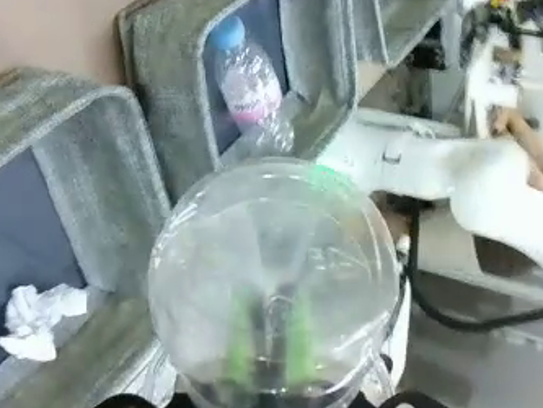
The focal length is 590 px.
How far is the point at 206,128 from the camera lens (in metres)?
0.450

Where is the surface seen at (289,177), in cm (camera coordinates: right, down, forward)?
(0.4, -0.5, 12.0)

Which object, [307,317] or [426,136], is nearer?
[307,317]

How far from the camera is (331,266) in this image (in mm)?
109

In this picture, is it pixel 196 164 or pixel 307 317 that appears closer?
pixel 307 317

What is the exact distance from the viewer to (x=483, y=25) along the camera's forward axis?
2049 mm

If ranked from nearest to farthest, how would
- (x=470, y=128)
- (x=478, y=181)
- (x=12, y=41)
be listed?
(x=12, y=41), (x=478, y=181), (x=470, y=128)

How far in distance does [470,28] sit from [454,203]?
4.063 ft

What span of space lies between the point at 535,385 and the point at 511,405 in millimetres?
182

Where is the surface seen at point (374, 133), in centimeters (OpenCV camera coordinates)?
(19.0, -12.9, 107.3)

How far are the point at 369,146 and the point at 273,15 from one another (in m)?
0.476

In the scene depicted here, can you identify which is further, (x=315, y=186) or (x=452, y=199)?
(x=452, y=199)

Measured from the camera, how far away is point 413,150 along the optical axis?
1023mm

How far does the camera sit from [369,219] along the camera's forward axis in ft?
0.375

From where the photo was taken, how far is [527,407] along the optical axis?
9.157 ft

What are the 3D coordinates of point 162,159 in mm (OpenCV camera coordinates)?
(-95, -39, 505)

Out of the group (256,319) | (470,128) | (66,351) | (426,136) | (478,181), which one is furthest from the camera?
(470,128)

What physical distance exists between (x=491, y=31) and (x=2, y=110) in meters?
2.185

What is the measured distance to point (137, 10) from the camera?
455mm

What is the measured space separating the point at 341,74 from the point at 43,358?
46.5cm

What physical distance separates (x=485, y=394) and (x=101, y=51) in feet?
9.886

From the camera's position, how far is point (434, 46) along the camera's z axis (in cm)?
200.6

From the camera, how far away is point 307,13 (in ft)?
2.150
